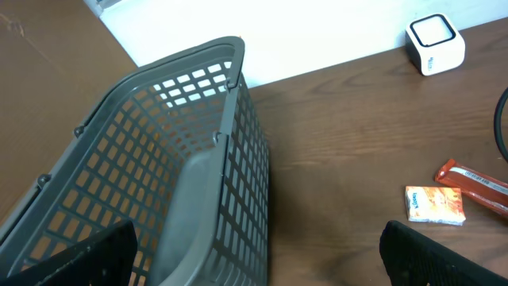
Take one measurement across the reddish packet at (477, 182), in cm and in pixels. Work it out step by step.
Physical size ≈ 4.0 cm
Opposite edges: (471, 197), (482, 174)
Apparent size = √((482 − 471)² + (197 − 174)²) = 25 px
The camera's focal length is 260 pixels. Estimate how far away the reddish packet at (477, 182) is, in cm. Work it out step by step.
Depth = focal length × physical size / apparent size = 260 × 4.0 / 25 = 41.6 cm
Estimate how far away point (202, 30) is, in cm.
70.9
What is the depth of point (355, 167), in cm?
50.8
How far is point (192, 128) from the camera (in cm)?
60.2
